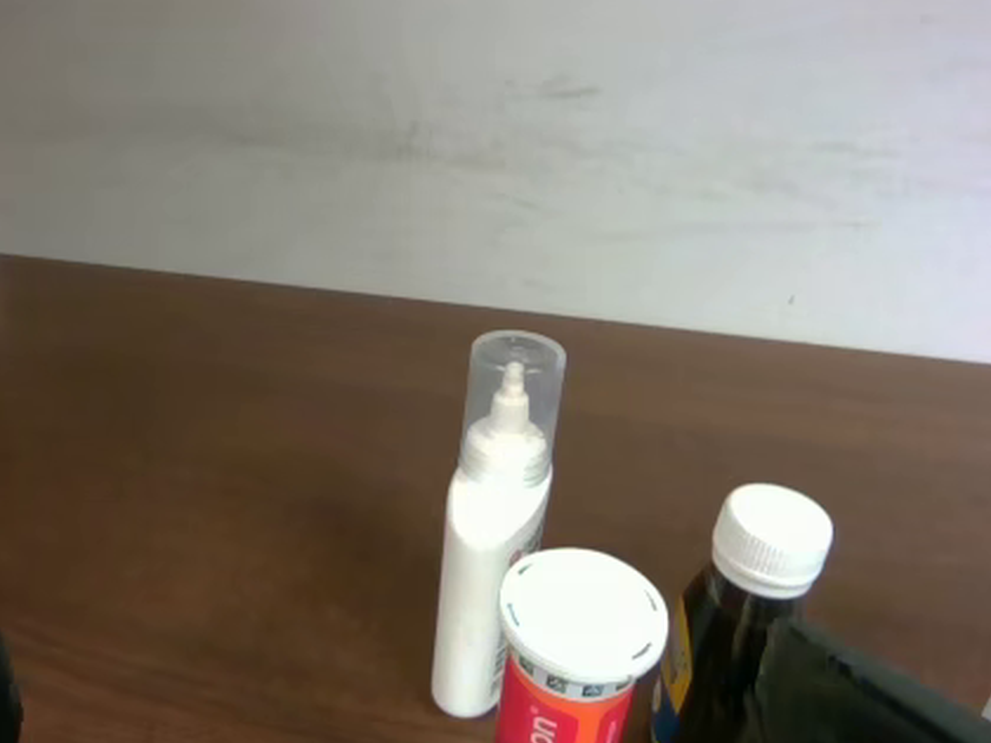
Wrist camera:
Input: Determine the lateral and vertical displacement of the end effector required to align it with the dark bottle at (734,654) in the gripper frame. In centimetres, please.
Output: The sideways and vertical offset from the gripper's axis to the dark bottle at (734,654) is 10.4 cm right and 10.0 cm down.
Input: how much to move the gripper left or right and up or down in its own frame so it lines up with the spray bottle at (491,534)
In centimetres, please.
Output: To center the spray bottle at (491,534) on the tool axis, the gripper moves 3.1 cm right and 7.3 cm down.
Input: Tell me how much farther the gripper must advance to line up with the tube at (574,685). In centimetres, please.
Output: In the gripper's forward direction, the gap from the tips to the tube at (574,685) measures 5.3 cm.
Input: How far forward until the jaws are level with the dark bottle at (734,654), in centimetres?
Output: The remaining forward travel before the fingers are even with the dark bottle at (734,654) is 10.1 cm.
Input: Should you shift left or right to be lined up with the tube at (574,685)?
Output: The tube at (574,685) is positioned to the gripper's right.
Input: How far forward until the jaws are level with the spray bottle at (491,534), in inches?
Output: The fingertips would come level with the spray bottle at (491,534) after a forward move of 4.9 in.
